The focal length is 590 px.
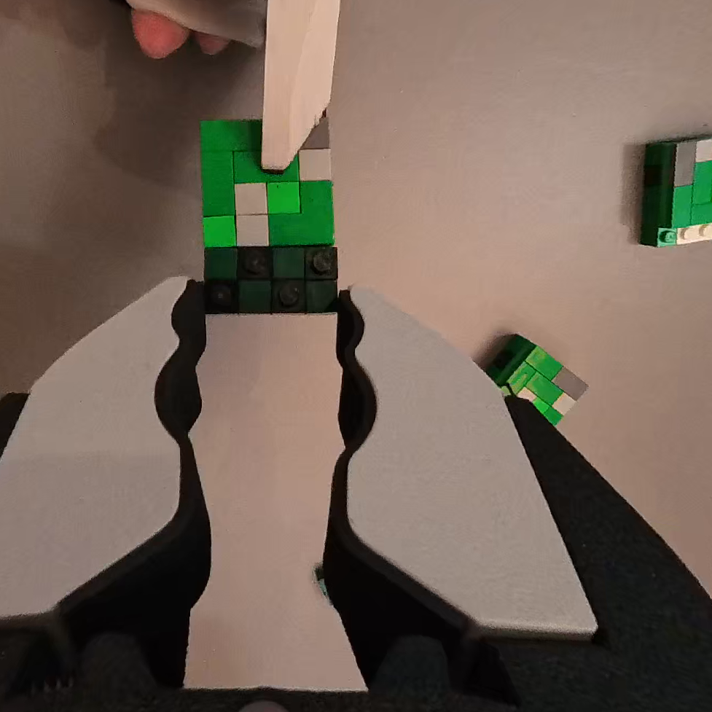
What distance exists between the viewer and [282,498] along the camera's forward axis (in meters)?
0.264

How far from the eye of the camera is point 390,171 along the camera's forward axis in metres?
0.230

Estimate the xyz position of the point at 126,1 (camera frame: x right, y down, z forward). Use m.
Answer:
(-0.069, -0.106, 0.162)

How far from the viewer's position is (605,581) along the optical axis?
72 mm

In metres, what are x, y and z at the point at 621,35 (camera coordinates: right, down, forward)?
(0.098, -0.122, 0.235)

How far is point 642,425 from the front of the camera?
295 millimetres

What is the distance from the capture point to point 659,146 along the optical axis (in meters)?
0.244

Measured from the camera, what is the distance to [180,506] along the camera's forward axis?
7.3cm

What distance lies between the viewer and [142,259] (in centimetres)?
21.7

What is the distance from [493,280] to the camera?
255mm

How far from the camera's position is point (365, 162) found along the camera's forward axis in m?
0.227

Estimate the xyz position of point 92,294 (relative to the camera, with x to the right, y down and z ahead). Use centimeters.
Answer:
(-10.4, -2.5, 21.6)
